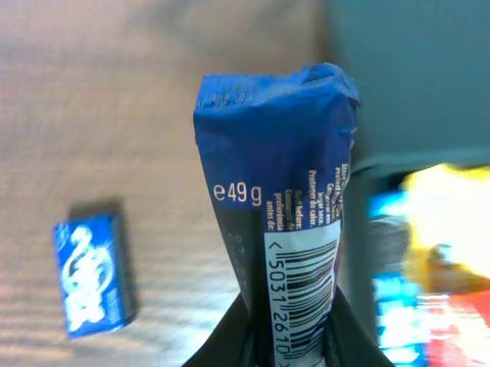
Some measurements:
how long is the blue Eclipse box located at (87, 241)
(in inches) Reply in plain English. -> 3.0 inches, roughly.
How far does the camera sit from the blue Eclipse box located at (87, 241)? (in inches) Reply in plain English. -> I'd say 8.6 inches.
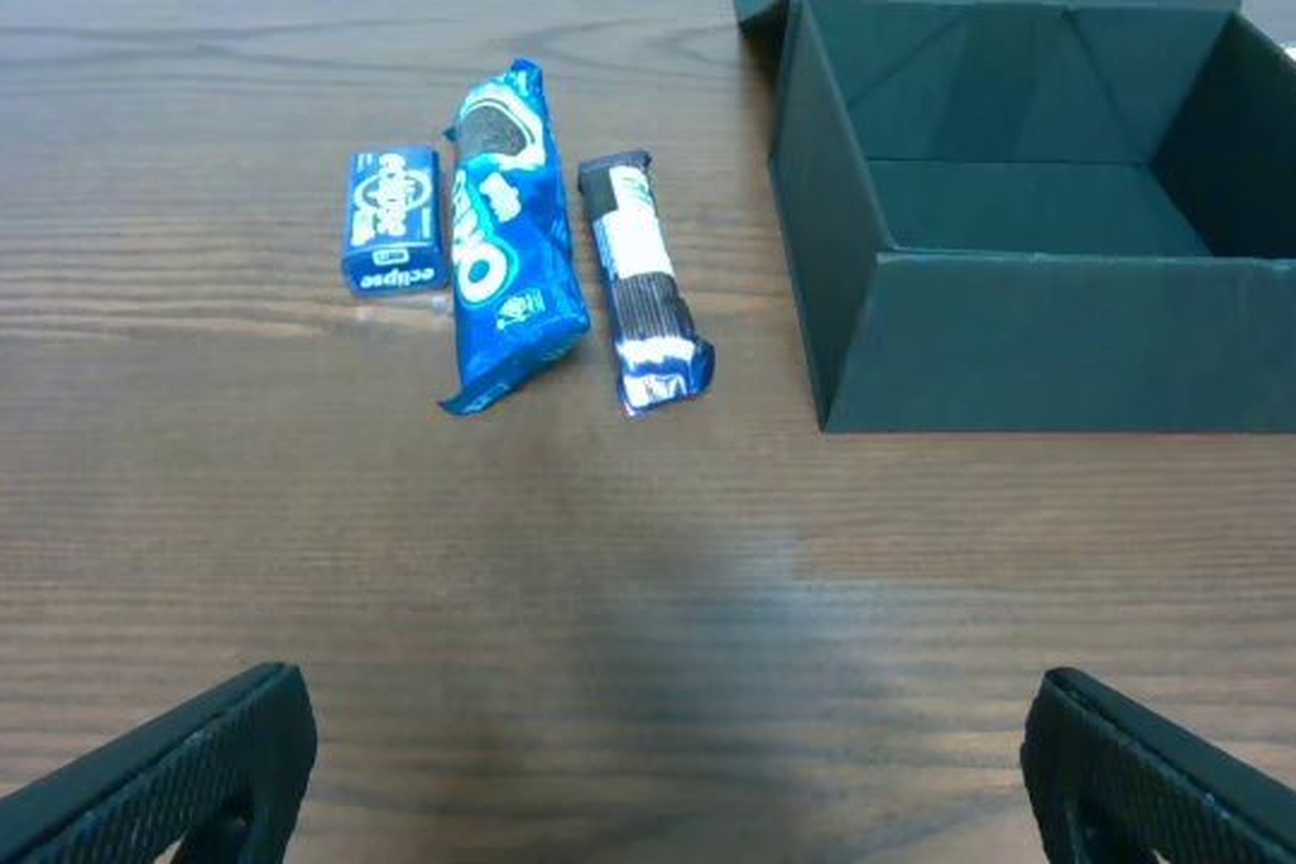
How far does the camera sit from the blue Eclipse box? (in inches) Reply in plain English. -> I'd say 12.0 inches.
